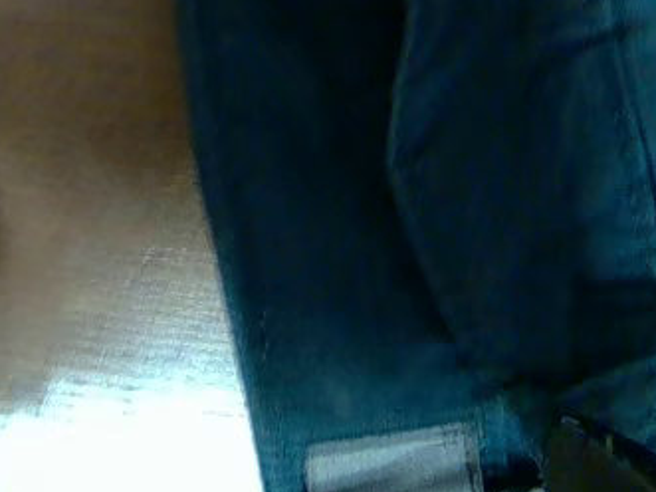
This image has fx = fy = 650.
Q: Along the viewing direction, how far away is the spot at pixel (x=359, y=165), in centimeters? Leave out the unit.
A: 12.5
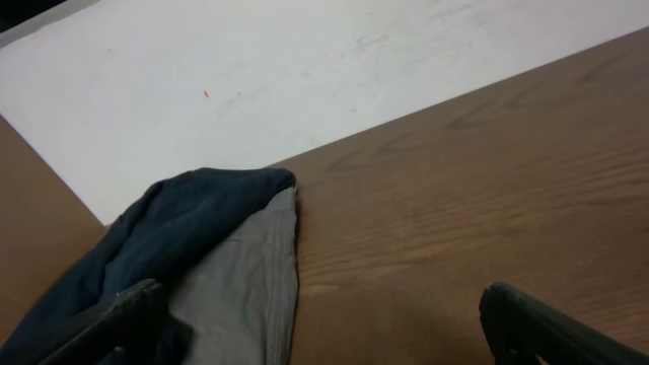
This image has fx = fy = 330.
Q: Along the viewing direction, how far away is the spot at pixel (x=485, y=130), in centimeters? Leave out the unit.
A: 46.4
